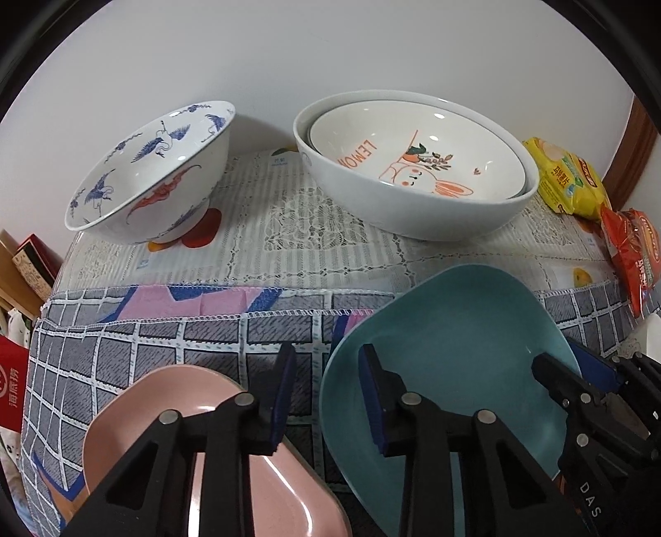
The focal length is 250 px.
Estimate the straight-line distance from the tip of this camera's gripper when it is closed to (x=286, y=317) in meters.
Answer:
0.031

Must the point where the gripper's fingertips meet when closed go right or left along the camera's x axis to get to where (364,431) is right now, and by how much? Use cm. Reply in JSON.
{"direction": "right", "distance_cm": 1.9}

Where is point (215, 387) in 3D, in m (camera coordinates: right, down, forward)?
(-0.053, 0.048, 0.108)

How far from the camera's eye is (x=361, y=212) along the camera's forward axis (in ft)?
0.491

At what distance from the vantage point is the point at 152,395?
4.16 inches

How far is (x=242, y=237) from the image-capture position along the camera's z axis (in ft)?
0.636

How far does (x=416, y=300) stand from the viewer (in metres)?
0.131

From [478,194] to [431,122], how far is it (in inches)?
3.84

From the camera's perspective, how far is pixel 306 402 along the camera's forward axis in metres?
0.123

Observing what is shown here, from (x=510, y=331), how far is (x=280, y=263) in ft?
0.534

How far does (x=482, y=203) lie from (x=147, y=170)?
315 mm

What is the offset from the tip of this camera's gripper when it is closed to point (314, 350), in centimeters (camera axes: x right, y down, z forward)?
(-0.6, -0.1, 0.4)

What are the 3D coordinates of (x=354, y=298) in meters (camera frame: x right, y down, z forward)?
(0.017, 0.006, 0.148)

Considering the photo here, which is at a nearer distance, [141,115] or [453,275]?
[453,275]

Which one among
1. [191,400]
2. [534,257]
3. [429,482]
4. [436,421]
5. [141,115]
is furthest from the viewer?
[141,115]

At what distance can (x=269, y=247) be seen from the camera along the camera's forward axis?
18.5 centimetres

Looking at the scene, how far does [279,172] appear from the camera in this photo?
24.1 cm

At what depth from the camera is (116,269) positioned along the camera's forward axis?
0.625 ft

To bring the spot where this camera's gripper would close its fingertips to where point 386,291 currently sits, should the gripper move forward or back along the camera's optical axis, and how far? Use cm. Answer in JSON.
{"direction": "forward", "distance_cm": 2.0}

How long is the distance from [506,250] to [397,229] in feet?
0.352

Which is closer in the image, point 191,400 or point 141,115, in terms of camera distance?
point 191,400

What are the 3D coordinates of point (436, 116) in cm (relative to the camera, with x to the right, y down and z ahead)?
(11.5, -18.0, 20.5)

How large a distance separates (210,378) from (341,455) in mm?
71

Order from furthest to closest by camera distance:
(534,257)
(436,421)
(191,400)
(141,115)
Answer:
(141,115) → (534,257) → (191,400) → (436,421)

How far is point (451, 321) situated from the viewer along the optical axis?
0.136 metres

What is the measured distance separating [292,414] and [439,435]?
8.2 centimetres

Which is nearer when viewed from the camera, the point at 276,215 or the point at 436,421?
the point at 436,421
